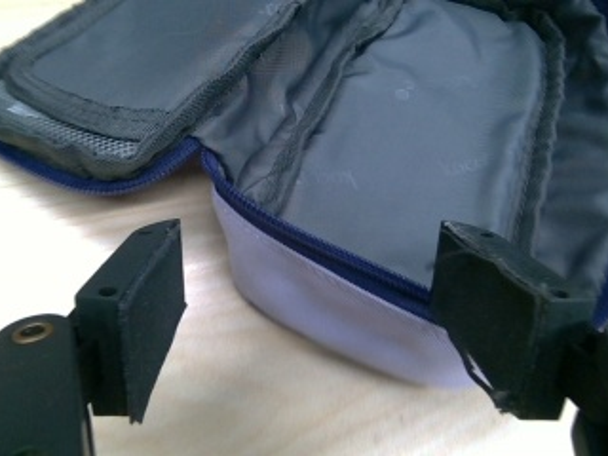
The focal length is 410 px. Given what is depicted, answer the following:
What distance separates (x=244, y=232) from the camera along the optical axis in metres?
0.112

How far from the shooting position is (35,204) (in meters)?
0.139

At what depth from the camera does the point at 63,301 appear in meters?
0.126

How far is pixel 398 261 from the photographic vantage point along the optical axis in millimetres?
155

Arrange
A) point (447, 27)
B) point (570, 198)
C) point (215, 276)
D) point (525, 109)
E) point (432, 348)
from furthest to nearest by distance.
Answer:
point (447, 27) > point (525, 109) > point (570, 198) > point (215, 276) > point (432, 348)

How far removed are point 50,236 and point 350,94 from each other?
14.0 cm

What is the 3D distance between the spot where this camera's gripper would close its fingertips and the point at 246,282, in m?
0.032

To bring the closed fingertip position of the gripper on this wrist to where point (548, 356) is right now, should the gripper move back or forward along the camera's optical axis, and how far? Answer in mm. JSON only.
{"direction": "back", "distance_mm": 41}

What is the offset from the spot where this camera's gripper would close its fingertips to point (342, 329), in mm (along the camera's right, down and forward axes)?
(11, 25, 18)

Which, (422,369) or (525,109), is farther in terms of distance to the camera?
(525,109)

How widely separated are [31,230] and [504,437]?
0.171 meters

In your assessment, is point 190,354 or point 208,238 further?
point 208,238

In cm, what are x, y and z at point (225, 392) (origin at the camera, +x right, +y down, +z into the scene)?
(-2.4, 5.0, 12.4)

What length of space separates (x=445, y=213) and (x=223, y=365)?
107 millimetres

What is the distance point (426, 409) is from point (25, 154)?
6.40 inches

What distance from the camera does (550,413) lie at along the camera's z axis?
2.97 inches

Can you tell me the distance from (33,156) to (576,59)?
0.259 m

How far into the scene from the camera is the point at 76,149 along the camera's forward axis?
12.9 cm

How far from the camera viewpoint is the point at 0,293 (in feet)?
0.403

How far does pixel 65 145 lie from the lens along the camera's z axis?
129 mm

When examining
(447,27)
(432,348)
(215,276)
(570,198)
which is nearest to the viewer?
(432,348)

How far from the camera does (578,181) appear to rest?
18.4cm

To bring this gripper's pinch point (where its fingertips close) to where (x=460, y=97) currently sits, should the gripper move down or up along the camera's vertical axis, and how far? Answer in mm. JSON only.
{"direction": "up", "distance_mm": 72}

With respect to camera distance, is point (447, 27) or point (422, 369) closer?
point (422, 369)

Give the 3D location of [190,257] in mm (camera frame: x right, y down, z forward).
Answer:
(-40, 10, 143)

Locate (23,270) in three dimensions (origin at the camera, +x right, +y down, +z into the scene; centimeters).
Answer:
(-9.2, 1.4, 12.8)

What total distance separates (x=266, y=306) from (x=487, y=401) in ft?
0.263
